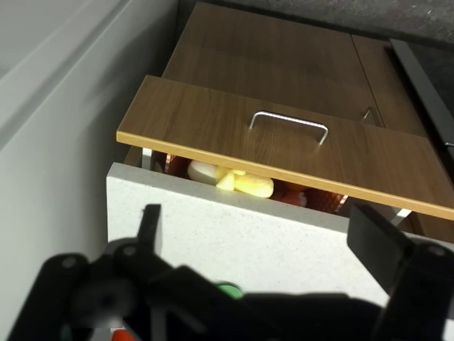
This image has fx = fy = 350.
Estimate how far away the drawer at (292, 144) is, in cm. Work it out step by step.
Physical size ≈ 44.9 cm
Edges: (130, 106), (448, 181)
Size in pixels = √((448 − 130)² + (181 − 106)²) = 327 px
Distance from the camera = focal length × physical size ÷ size in pixels = 350 × 44.9 ÷ 327 = 48.1 cm
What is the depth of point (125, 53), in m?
0.675
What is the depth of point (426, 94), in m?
0.729
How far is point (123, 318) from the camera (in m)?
0.116
